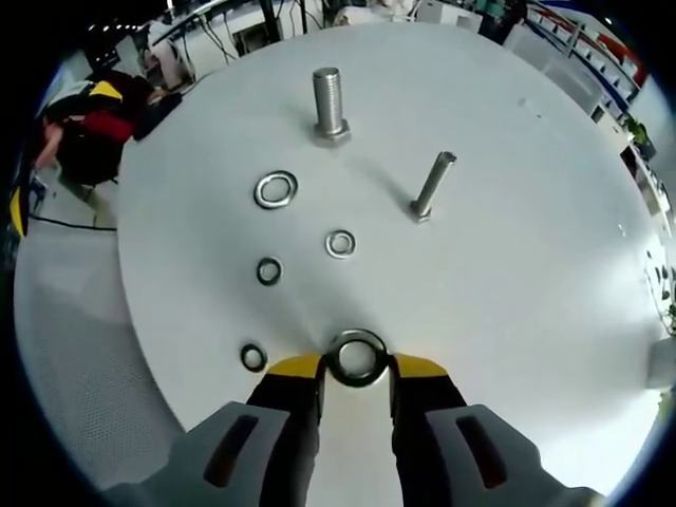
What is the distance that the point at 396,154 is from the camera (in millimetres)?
167

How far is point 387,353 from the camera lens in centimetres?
12.1

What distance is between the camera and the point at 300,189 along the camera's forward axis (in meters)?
0.16

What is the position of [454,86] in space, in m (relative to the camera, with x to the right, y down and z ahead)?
(0.149, -0.235, 0.212)

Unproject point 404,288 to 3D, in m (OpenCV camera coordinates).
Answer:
(0.036, 0.019, 0.134)

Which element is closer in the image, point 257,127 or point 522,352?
point 522,352

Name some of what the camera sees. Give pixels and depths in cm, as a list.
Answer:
- large washer (358, 338): 12.4 cm

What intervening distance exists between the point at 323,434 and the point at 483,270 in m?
0.15

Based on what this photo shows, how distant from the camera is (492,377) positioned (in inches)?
4.40

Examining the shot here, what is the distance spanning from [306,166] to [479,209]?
0.14m

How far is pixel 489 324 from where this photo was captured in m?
0.12

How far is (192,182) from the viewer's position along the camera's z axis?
16.9 cm

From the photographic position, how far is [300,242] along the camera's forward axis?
14.5 cm

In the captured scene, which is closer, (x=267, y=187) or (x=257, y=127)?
(x=267, y=187)

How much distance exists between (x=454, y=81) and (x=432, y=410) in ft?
1.20

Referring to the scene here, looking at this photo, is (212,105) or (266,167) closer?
(266,167)

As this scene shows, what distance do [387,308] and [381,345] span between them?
0.074ft

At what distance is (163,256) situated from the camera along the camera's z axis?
0.15 m
